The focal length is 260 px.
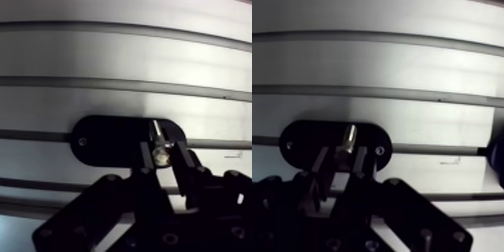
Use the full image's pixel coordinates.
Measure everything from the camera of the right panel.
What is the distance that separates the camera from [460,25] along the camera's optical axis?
0.213 metres

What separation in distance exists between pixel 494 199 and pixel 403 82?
160 mm

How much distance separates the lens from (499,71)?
222mm

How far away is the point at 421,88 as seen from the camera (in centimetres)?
22.5

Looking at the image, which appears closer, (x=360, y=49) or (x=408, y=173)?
(x=360, y=49)

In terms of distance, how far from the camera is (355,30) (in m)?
0.214

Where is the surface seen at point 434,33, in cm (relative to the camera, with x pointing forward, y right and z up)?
(21.5, 5.0, 8.2)

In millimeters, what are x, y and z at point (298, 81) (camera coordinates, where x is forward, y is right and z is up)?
(223, -72, 40)

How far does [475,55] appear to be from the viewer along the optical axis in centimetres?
21.9

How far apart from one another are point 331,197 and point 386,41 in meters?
0.159

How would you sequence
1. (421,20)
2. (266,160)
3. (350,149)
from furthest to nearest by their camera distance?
(266,160)
(421,20)
(350,149)

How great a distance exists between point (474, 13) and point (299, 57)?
166mm

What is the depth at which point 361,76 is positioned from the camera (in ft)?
0.731

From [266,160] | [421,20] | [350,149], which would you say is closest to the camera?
[350,149]

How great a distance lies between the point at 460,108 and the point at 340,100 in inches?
4.34

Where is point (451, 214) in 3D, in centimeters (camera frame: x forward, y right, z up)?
(25.4, 7.8, -9.4)

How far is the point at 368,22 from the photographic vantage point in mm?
213

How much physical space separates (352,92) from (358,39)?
0.160 ft

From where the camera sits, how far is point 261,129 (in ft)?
0.760

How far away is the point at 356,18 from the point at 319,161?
0.132m

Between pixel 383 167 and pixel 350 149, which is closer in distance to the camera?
pixel 350 149

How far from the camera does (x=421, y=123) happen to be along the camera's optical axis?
0.232 meters

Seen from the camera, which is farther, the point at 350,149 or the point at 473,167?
the point at 473,167
